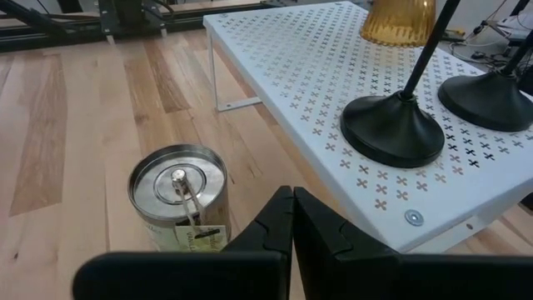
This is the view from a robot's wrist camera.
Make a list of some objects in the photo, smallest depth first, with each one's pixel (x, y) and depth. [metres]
silver metal washer: [414, 217]; 0.142 m
black lamp base: [392, 130]; 0.168 m
black lamp base: [494, 100]; 0.201 m
amber glass lampshade: [389, 22]; 0.237 m
white perforated metal shelf: [305, 63]; 0.254 m

